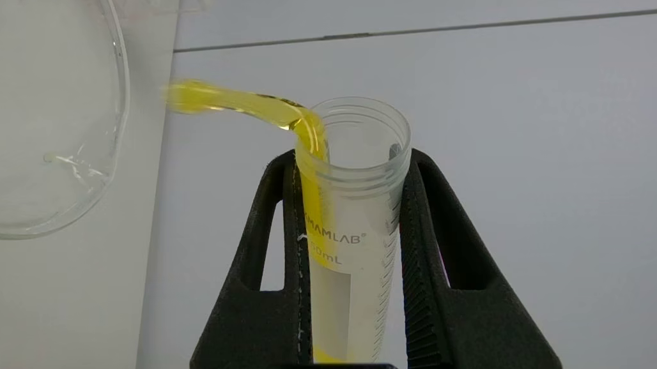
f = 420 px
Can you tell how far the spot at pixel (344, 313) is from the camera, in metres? The spot at pixel (344, 313) lies at roughly 0.183 metres from the camera.
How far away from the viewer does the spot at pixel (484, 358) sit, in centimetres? The distance from the camera to the spot at pixel (484, 358) is 9.1 centimetres.
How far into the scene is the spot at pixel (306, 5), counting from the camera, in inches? In this image, the depth of the spot at pixel (306, 5) is roughly 16.4 inches.
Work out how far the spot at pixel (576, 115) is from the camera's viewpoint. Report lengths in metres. The spot at pixel (576, 115) sits 0.354 metres from the camera.
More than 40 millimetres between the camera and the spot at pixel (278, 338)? yes
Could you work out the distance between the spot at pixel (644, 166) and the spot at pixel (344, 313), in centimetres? The spot at pixel (644, 166) and the spot at pixel (344, 313) sit about 29.6 centimetres from each other.
